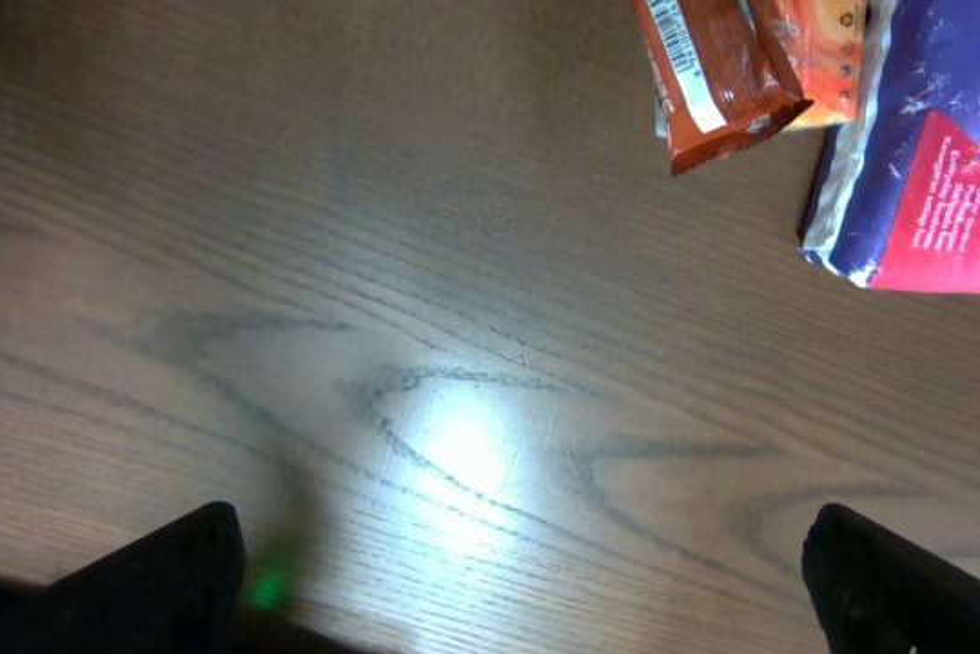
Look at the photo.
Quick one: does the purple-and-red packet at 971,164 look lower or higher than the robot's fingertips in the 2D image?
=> higher
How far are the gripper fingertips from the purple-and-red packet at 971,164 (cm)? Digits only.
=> 20.9
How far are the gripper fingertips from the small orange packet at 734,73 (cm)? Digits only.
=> 17.5
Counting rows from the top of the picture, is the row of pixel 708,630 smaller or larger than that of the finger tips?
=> larger
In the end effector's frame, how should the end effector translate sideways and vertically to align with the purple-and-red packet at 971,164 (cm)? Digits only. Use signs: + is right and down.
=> (15.6, -3.4)
